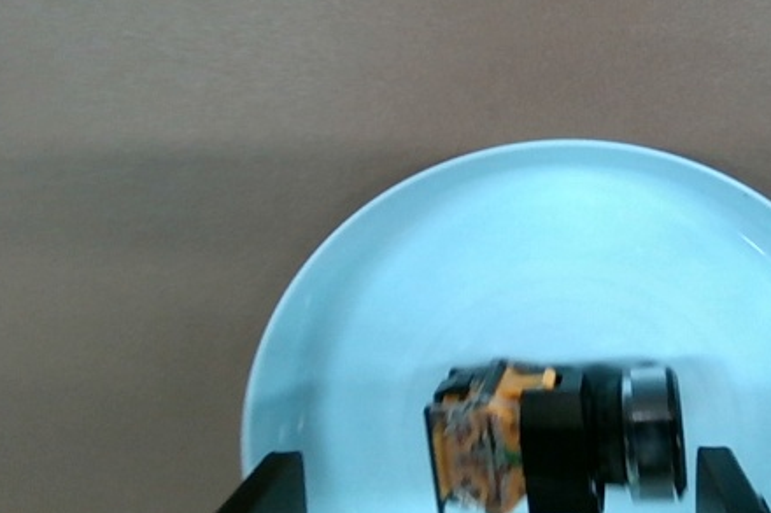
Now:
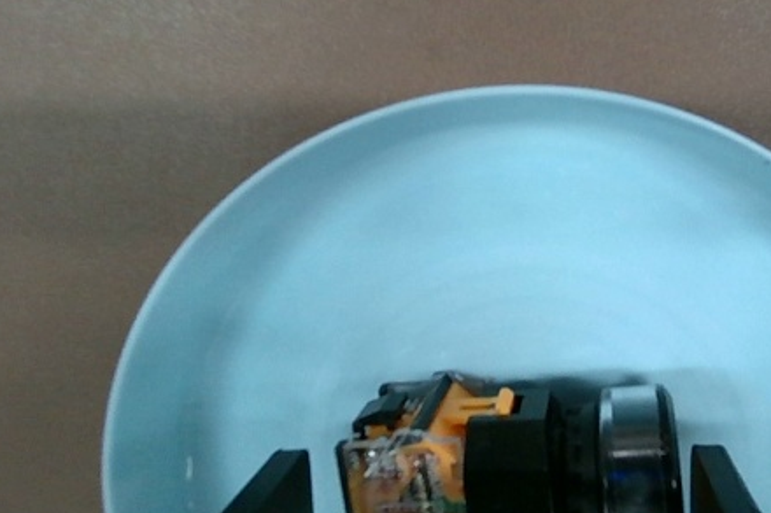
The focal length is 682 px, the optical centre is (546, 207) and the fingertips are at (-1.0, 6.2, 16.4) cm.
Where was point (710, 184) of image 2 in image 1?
[705, 212]
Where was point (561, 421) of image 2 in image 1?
[592, 393]
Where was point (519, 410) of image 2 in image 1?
[560, 385]
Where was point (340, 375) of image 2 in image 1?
[418, 361]
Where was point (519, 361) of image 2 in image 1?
[559, 349]
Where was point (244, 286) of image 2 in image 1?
[346, 293]
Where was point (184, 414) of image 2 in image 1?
[299, 389]
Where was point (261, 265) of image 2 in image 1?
[360, 276]
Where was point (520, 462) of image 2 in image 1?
[562, 423]
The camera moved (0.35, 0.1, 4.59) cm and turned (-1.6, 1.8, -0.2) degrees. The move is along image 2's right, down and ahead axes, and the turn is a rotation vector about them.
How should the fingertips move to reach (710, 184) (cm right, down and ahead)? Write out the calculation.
In image 1: (705, 212)
Lens distortion: small
With the camera's turn undone = (705, 212) rotated by (1.6, -1.8, 0.2) degrees = (683, 193)
Shift in x = 683 - 710 = -27 px
Pixels from centre = 683 - 546 = 137 px
Depth = (focal length × move right - pixels from centre × move ahead) / shift = (682 × 0.35 - 137 × 4.59) / (-27) = (238.7 - 628.83) / (-27) = -390.13 / (-27) = 14.4 cm
Right of the camera = (x - centre x) × depth / focal length = (710 - 546) × 14.4 / 682 = 3.5 cm
Down from the camera = (y - centre y) × depth / focal length = (184 - 207) × 14.4 / 682 = -0.5 cm
Offset = (right, down, depth) - fingertips = (3.5, -0.5, 14.4) - (-1.0, 6.2, 16.4) = (4.5, -6.7, -2.0) cm
Between the fingers? no
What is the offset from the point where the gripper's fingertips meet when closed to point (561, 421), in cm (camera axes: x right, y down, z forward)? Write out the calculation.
In image 1: (592, 393)
Lens distortion: small
With the camera's turn undone = (592, 393) rotated by (1.6, -1.8, 0.2) degrees = (570, 373)
Shift in y = 373 - 421 = -48 px
Pixels from centre = 373 - 207 = 166 px
Depth = (focal length × move down - pixels from centre × move ahead) / shift = (682 × 0.1 - 166 × 4.59) / (-48) = (68.2 - 761.94) / (-48) = -693.74 / (-48) = 14.5 cm
Right of the camera = (x - centre x) × depth / focal length = (561 - 546) × 14.5 / 682 = 0.3 cm
Down from the camera = (y - centre y) × depth / focal length = (421 - 207) × 14.5 / 682 = 4.5 cm
Offset = (right, down, depth) - fingertips = (0.3, 4.5, 14.5) - (-1.0, 6.2, 16.4) = (1.3, -1.7, -1.9) cm
Between the fingers? maybe
